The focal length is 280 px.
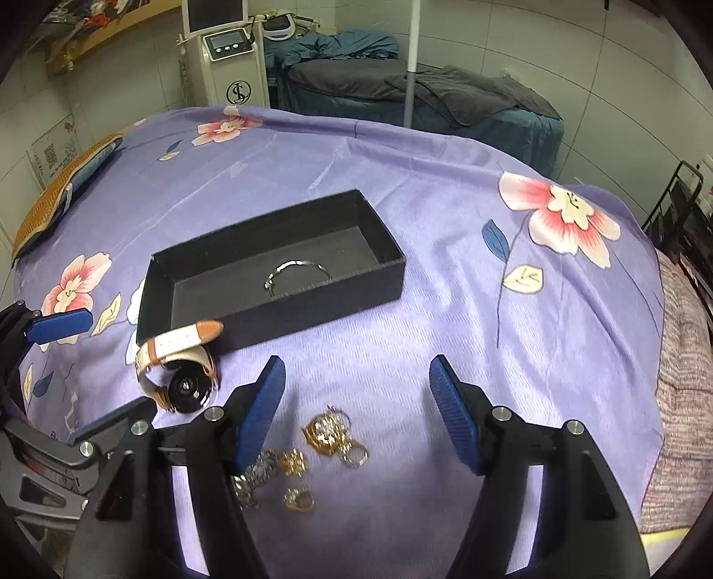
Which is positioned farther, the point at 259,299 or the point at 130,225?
the point at 130,225

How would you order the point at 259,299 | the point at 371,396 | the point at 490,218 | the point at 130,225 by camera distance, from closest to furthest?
the point at 371,396, the point at 259,299, the point at 490,218, the point at 130,225

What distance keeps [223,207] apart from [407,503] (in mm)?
340

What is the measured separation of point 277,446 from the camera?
141 mm

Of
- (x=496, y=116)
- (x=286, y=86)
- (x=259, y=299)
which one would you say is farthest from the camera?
(x=286, y=86)

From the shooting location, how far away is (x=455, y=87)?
22.51 inches

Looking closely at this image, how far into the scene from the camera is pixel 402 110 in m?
0.718

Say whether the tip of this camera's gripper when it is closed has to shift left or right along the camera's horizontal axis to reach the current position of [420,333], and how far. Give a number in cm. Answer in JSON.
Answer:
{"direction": "right", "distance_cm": 4.3}

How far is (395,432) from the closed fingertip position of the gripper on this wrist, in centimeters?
5.4

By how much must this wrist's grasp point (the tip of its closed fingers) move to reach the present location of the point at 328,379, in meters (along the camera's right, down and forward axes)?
(-0.019, 0.022, 0.040)

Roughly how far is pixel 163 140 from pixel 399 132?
55.5cm

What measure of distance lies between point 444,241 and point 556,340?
0.433 ft

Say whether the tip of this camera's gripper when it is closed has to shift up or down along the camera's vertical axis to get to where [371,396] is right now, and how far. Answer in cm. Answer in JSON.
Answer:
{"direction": "down", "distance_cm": 3.0}

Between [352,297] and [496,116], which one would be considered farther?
[496,116]

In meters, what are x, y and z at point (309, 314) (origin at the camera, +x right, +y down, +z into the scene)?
(-0.031, 0.018, 0.183)

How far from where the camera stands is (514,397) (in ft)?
0.455

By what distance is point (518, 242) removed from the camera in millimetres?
232

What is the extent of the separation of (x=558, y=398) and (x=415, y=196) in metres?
0.241

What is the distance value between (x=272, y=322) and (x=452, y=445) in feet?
0.451

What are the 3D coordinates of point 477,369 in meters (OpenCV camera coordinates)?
(0.073, 0.049, 0.149)

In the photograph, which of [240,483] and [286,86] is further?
[286,86]

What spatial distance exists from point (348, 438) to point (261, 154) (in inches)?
15.76

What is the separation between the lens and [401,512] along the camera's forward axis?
0.365 ft

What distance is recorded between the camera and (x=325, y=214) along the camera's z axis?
0.236 metres

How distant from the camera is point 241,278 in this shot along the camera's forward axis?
228 millimetres

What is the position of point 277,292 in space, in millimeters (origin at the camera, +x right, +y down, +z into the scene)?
(-63, 4, 216)

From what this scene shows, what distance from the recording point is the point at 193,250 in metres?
0.212
